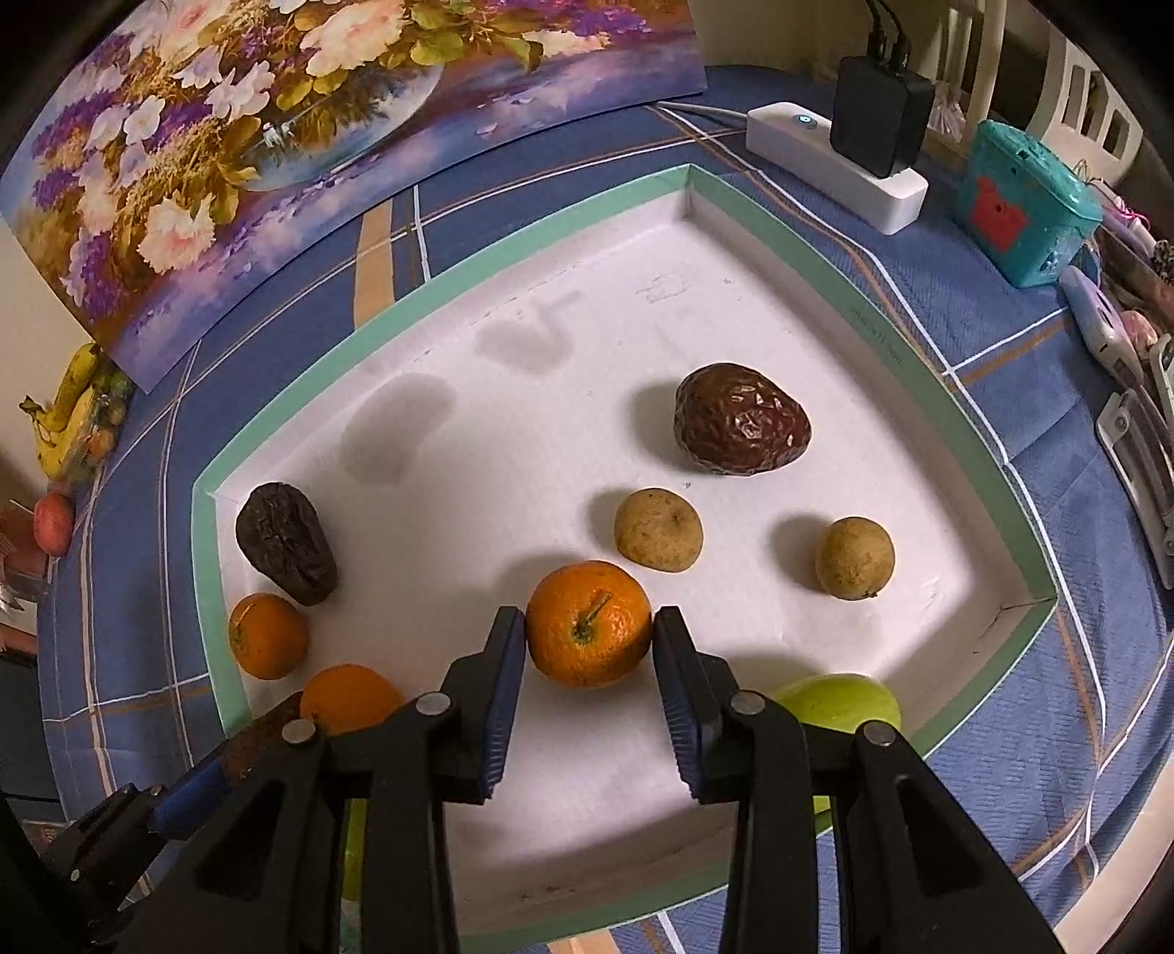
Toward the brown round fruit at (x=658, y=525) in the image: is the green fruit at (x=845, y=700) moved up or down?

up

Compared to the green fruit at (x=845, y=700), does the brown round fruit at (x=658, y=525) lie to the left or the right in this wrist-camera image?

left

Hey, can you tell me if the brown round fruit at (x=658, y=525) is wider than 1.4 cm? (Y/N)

Y

